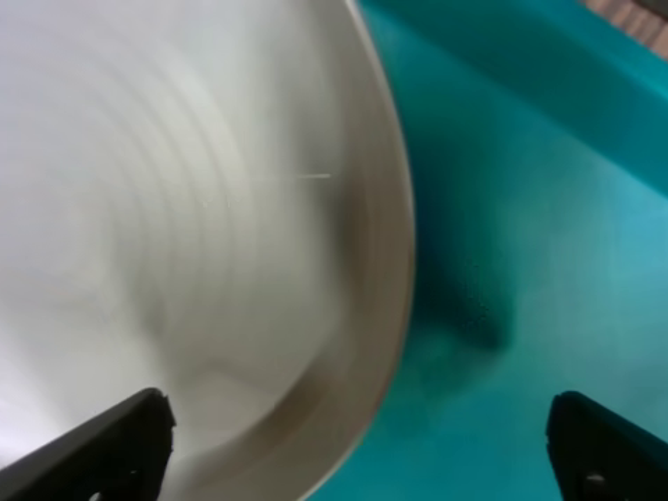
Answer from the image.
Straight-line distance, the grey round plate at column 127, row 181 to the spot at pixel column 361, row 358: 7.1 cm.
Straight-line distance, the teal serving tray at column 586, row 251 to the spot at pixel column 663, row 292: 2.2 cm.
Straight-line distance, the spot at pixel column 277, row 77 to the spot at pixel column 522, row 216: 6.2 cm.
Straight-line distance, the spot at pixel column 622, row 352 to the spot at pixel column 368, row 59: 9.5 cm.
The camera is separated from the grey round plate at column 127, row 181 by 10.9 cm.
